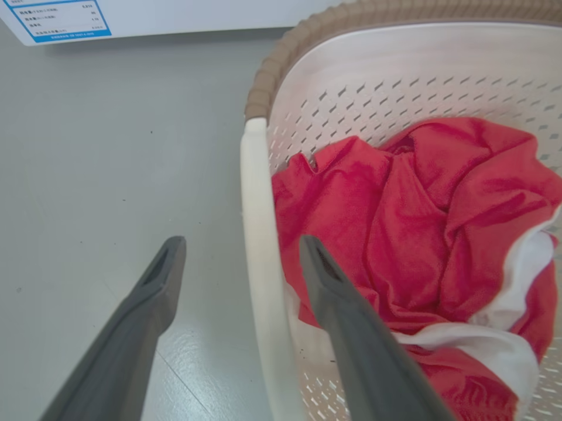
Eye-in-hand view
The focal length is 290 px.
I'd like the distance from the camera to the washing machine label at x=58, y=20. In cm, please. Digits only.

20.8

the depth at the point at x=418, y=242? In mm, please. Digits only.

214

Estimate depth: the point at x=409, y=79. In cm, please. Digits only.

19.4

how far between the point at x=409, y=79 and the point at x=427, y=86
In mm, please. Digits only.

20

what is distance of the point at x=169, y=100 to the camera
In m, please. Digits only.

0.255

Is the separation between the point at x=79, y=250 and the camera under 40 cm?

Yes.

